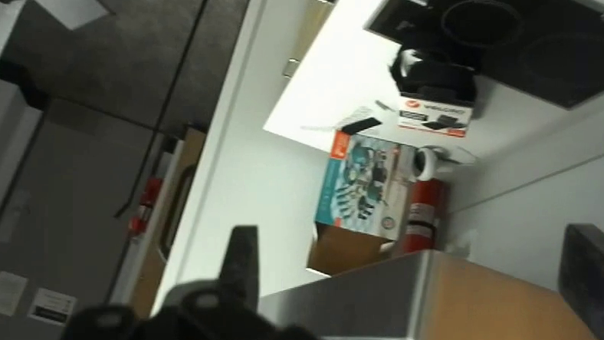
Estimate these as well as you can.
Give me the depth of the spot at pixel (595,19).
Its depth is about 1.020 m.
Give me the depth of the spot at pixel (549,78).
Its depth is about 1.225 m.
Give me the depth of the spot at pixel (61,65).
Its depth is about 4.538 m.
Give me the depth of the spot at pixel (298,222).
Its depth is about 1.896 m.
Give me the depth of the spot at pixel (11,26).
Its depth is about 3.855 m.
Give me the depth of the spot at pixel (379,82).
Its depth is about 1.419 m.
